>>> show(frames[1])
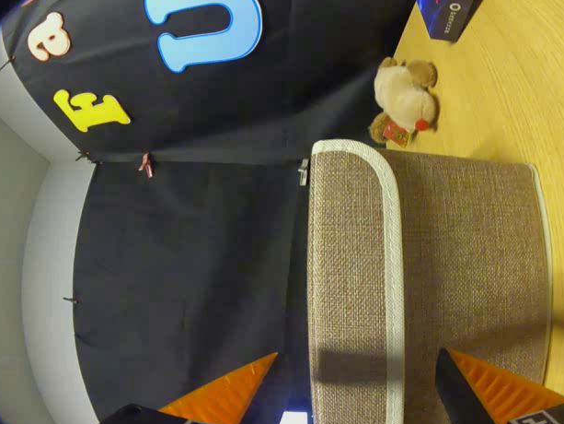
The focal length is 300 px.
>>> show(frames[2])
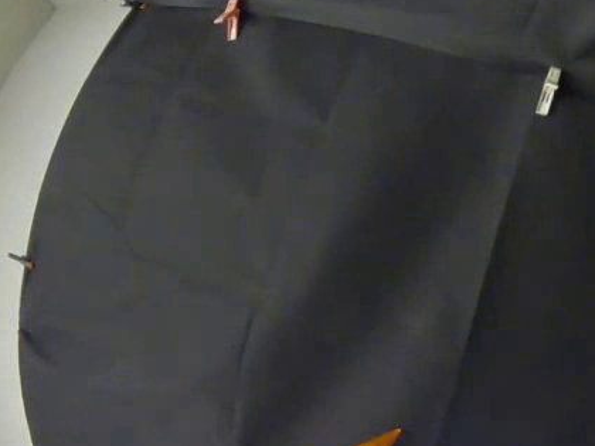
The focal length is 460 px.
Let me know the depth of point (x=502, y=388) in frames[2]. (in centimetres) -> Roughly 72.7cm.
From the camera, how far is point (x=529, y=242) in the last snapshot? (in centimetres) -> Its depth is about 75.9cm.
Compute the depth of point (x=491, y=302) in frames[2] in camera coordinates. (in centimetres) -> It's roughly 75.8cm from the lens.
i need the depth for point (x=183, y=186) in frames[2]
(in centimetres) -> I'd estimate 95.3cm.
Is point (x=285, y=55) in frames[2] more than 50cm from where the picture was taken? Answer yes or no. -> Yes
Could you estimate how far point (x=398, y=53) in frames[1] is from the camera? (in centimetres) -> Point (x=398, y=53) in frames[1] sits about 60.4cm away.
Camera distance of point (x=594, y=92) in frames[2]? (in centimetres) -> It's roughly 76.6cm from the lens.
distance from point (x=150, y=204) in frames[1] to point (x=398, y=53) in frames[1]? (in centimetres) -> My estimate is 113.2cm.
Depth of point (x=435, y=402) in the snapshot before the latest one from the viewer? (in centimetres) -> It's about 14.3cm away.
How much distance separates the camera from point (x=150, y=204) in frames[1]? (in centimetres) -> 125.0cm from the camera.
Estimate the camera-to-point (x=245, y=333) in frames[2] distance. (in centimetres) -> Approximately 86.0cm.
